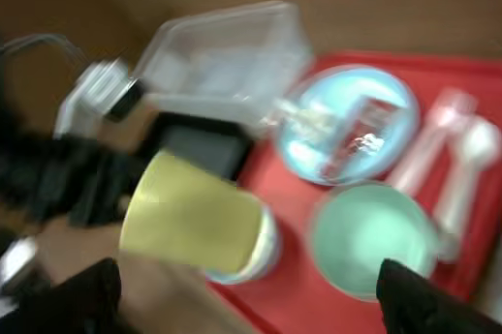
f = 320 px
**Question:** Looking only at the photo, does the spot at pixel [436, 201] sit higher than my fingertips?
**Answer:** yep

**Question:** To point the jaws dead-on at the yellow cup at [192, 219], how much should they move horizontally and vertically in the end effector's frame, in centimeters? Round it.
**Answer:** 4 cm left and 6 cm down

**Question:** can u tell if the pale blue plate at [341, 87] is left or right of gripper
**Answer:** right

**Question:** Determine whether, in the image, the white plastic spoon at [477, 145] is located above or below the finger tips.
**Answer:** above

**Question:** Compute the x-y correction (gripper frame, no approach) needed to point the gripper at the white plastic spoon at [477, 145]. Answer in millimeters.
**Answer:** 247 mm right and 57 mm down

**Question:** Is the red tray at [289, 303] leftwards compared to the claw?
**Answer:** nope

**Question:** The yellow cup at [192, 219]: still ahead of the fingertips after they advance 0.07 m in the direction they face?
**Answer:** yep

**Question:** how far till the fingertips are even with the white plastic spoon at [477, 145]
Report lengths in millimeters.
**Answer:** ~245 mm

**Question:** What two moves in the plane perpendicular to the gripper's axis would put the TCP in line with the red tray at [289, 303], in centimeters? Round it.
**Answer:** 5 cm right and 25 cm down

